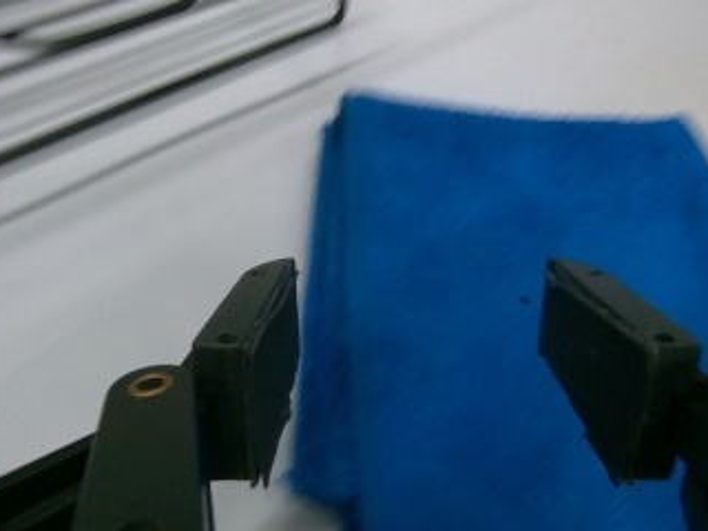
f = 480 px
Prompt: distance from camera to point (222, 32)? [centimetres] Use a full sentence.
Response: From the lens, point (222, 32) is about 22.3 centimetres away.

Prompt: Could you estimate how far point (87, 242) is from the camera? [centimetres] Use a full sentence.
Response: The range from the camera to point (87, 242) is 16.9 centimetres.

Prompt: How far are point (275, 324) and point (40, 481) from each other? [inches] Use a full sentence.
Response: From point (275, 324) to point (40, 481) it is 1.5 inches.

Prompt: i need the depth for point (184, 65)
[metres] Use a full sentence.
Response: Point (184, 65) appears at a camera distance of 0.212 metres.

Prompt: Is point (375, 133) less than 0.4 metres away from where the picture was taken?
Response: Yes

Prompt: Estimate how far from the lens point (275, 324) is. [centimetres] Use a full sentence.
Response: The estimated depth of point (275, 324) from the camera is 8.1 centimetres.

